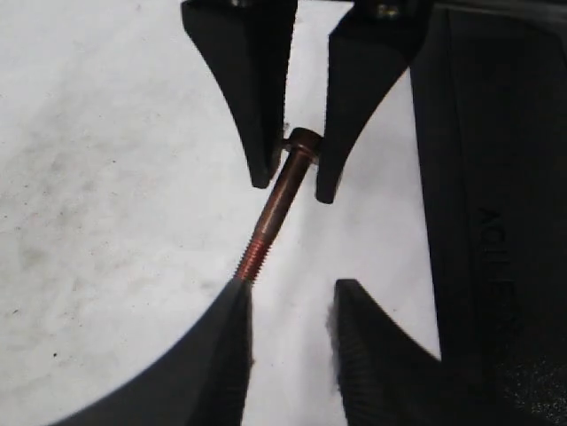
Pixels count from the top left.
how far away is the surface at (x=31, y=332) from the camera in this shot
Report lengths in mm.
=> 256 millimetres
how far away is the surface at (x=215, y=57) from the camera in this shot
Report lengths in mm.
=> 130 millimetres
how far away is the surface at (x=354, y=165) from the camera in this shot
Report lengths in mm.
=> 263 millimetres
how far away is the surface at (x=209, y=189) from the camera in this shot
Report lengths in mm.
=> 283 millimetres
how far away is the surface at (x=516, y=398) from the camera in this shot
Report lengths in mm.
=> 173 millimetres
